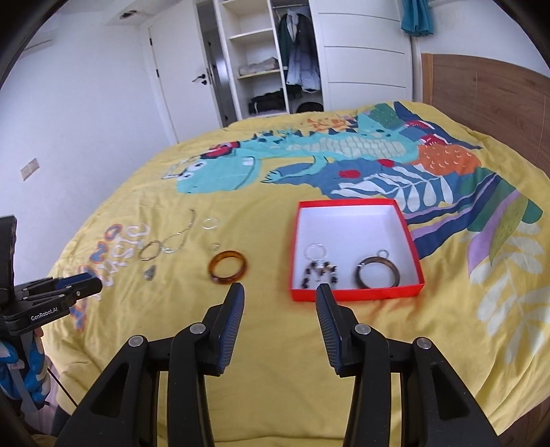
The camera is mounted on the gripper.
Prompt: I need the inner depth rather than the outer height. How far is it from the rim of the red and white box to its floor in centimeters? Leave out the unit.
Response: 2.8

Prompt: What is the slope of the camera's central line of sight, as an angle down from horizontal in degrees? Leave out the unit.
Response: 40

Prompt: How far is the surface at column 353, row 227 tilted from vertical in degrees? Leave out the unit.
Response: 88

